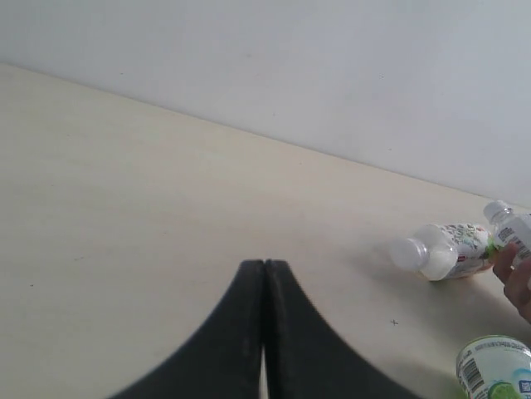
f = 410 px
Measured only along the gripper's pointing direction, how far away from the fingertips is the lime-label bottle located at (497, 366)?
175 millimeters
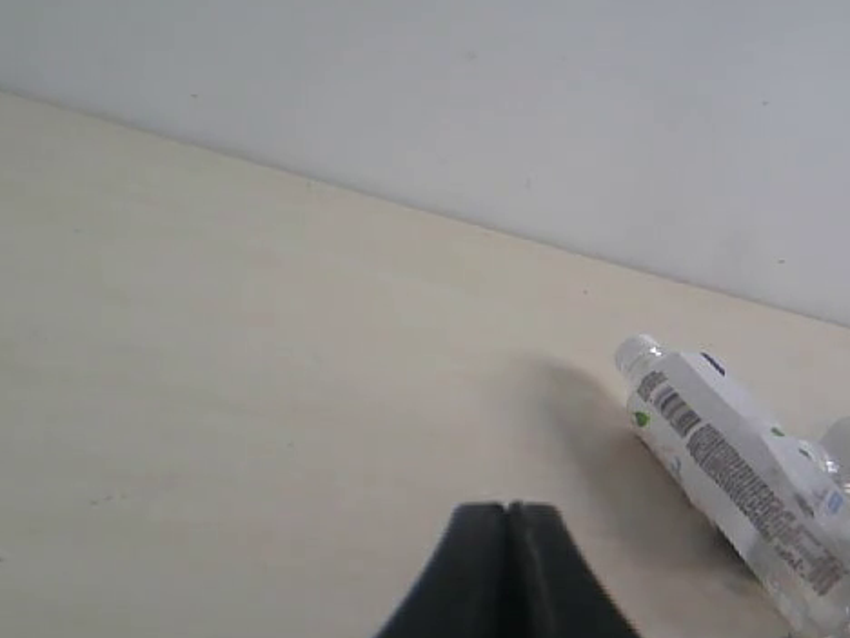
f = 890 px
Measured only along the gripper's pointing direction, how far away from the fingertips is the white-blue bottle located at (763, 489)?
283 millimeters
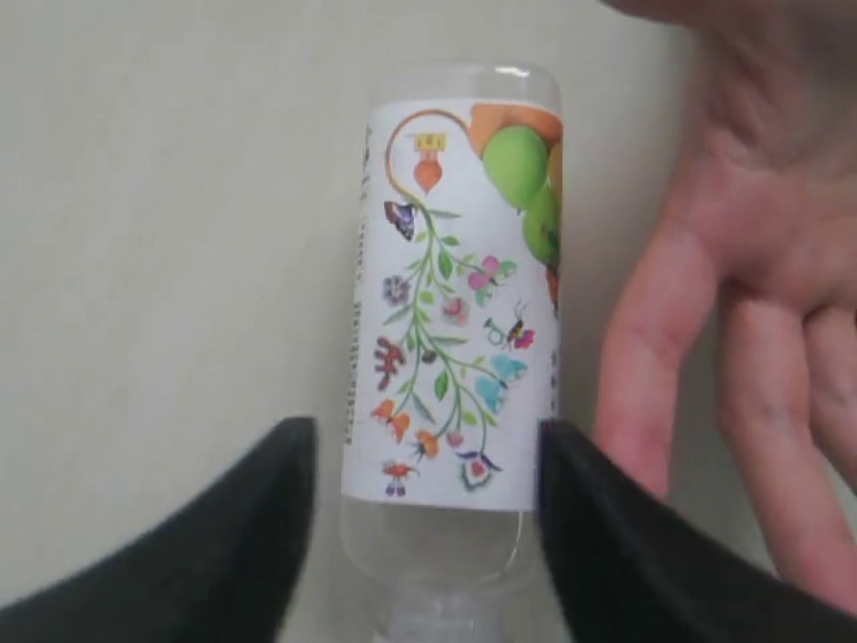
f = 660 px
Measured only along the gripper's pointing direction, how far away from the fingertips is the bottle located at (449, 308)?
70 millimeters
